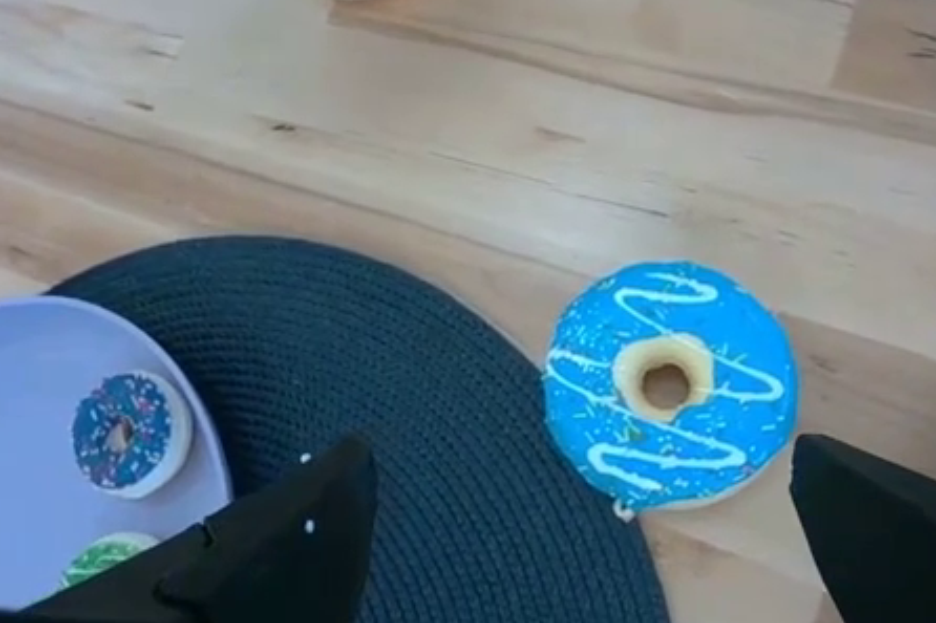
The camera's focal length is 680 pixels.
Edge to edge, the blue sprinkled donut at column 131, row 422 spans 4.9 cm.
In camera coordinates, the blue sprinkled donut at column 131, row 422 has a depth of 26.4 cm.
